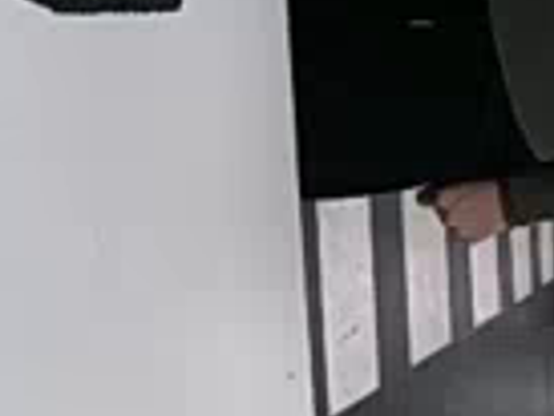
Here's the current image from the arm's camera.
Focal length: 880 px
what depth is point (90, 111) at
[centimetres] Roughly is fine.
Point (90, 111) sits about 44 centimeters away.
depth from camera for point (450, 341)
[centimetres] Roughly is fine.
366 centimeters or so.
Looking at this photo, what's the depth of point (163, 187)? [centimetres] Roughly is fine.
Point (163, 187) sits about 49 centimeters away.
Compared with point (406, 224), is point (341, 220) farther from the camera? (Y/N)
N
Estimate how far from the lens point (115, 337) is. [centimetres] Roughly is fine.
Approximately 45 centimeters.
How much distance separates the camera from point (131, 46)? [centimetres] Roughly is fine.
That's 47 centimeters.
